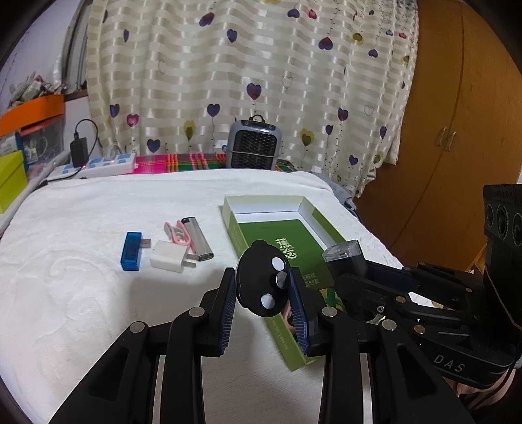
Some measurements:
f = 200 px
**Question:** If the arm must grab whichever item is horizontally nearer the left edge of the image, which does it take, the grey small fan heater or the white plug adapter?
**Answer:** the white plug adapter

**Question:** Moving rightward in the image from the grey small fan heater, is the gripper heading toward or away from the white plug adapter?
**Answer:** away from

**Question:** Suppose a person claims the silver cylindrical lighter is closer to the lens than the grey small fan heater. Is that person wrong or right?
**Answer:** right

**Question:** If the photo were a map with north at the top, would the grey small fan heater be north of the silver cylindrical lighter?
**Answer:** yes

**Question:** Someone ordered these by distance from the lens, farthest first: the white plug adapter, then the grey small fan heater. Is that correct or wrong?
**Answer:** wrong

